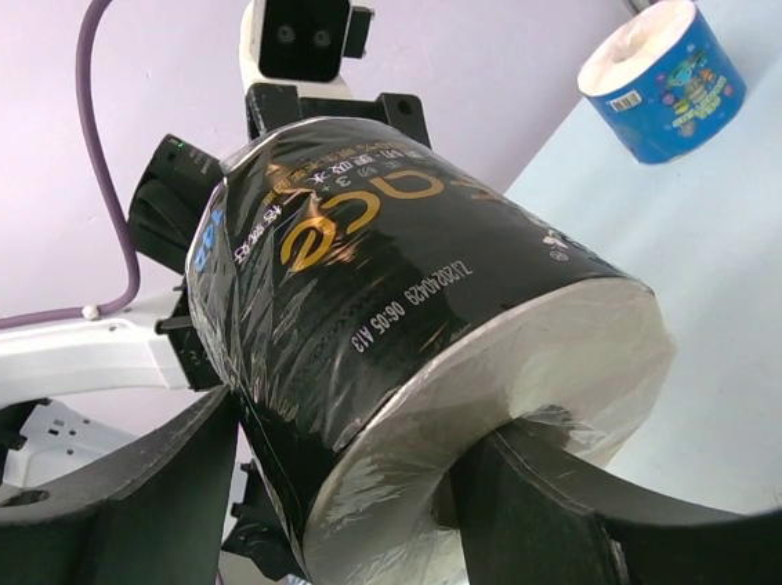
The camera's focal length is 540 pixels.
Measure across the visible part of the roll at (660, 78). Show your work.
True size ≈ 13.7 cm
Opposite edges: (623, 27), (705, 141)
Size in the image = √((705 - 623)² + (141 - 27)²) = 140 px
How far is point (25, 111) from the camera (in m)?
0.631
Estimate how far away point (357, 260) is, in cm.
11.3
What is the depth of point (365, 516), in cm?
10.9
